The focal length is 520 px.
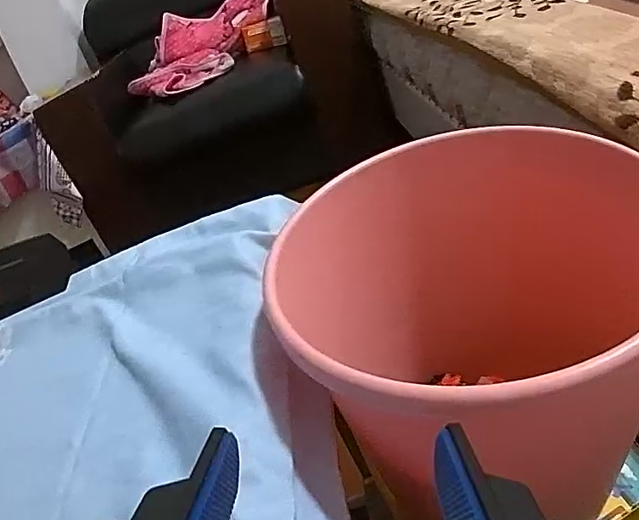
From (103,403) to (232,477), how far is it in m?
0.21

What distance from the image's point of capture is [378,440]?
0.22 meters

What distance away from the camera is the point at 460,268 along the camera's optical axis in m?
0.35

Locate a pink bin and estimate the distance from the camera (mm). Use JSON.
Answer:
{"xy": [479, 259], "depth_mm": 349}

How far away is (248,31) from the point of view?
1.50m

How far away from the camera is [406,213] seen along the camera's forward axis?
0.34 metres

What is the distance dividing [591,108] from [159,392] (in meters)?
0.41

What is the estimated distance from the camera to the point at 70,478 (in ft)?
0.81

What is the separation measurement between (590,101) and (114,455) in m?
0.46

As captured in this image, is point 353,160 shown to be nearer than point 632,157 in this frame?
No

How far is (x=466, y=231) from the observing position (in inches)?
13.51

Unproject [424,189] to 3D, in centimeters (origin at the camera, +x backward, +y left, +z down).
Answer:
(-33.7, -6.9, -4.7)

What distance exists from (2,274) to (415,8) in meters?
0.94

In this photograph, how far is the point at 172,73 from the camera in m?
1.42

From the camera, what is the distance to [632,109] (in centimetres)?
36.0

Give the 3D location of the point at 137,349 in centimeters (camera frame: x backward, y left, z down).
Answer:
(-31.1, 11.5, 5.4)

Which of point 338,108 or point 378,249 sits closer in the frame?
point 378,249

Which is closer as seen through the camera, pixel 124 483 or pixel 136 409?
pixel 124 483
